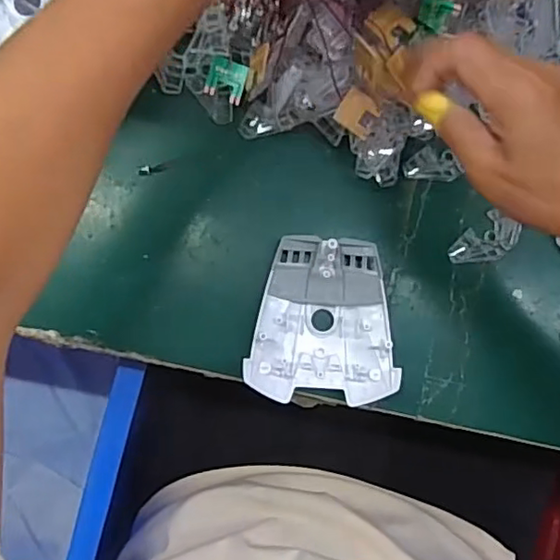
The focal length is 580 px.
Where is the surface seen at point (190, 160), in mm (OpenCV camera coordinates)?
(-59, -80, 410)

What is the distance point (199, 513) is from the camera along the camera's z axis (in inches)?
18.30

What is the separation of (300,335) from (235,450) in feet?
0.768

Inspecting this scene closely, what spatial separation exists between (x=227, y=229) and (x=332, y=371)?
122 millimetres

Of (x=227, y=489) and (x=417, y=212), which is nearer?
(x=417, y=212)

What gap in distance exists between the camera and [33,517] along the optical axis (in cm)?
74.5

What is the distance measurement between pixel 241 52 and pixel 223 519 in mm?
349

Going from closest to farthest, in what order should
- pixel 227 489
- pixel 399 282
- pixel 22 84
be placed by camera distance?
pixel 22 84 < pixel 399 282 < pixel 227 489

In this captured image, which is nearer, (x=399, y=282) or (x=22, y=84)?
(x=22, y=84)

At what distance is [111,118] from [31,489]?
2.117 feet

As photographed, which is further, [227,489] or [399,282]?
[227,489]

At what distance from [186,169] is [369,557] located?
1.016 ft

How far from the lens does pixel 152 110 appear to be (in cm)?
40.8

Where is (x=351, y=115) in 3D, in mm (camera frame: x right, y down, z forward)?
(48, -105, 385)

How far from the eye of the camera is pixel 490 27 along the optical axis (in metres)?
0.409

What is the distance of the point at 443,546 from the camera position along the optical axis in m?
0.459

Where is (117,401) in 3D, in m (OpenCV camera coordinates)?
(-0.121, 0.093, 0.443)

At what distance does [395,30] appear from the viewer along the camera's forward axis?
15.18 inches

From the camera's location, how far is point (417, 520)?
0.471m

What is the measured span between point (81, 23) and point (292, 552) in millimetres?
351

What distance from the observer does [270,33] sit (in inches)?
15.43

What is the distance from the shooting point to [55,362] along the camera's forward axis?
2.509ft

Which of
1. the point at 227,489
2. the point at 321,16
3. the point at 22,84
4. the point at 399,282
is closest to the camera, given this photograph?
the point at 22,84
